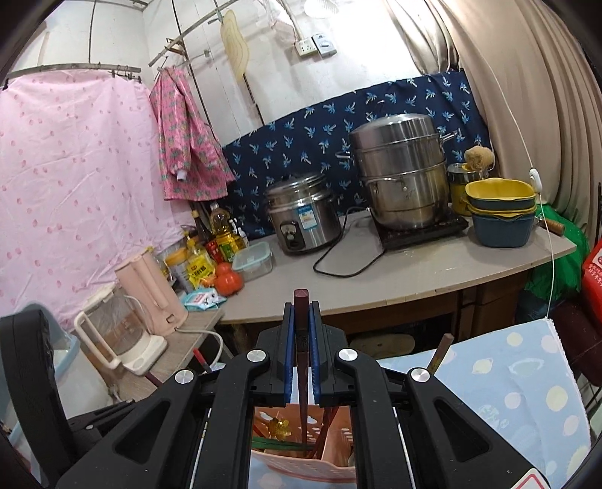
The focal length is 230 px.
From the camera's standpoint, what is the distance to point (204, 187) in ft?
3.33

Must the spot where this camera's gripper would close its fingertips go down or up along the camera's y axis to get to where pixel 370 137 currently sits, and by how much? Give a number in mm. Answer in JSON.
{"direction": "up", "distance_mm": 343}

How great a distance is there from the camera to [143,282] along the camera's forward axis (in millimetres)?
510

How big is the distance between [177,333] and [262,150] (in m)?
0.81

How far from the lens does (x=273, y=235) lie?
3.848 feet

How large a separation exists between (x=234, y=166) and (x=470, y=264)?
1030mm

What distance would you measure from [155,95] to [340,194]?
107.6 centimetres

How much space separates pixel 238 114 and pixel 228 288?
0.87 meters

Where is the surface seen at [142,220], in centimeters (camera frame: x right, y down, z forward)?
(-67.9, -13.7, 80.9)

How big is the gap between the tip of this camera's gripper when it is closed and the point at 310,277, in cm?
55.6

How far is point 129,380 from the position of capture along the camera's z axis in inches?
16.14

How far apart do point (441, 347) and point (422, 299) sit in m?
0.50

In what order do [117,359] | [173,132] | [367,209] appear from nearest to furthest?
[117,359]
[173,132]
[367,209]

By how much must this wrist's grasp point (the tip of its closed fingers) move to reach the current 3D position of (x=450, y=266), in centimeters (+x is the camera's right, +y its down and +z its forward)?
(36.1, -0.4, 35.8)

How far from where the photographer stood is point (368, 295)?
51.6 cm

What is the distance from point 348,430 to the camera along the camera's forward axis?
21.2cm

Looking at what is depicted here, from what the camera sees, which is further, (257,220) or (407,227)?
(257,220)

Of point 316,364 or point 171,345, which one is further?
point 171,345

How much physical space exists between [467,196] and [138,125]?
1321 mm

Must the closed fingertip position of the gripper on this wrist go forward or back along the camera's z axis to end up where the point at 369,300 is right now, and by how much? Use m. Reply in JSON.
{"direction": "forward", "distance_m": 0.367}

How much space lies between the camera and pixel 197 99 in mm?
979

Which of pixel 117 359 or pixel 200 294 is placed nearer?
pixel 117 359

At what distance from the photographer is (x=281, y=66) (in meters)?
0.85

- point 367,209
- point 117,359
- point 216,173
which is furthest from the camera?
point 367,209

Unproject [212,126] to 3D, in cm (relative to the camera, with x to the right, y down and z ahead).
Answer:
(-48.3, -67.5, 104.7)

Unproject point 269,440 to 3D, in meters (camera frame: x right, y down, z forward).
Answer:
(-0.035, 0.199, 0.186)

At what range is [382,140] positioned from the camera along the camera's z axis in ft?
1.73
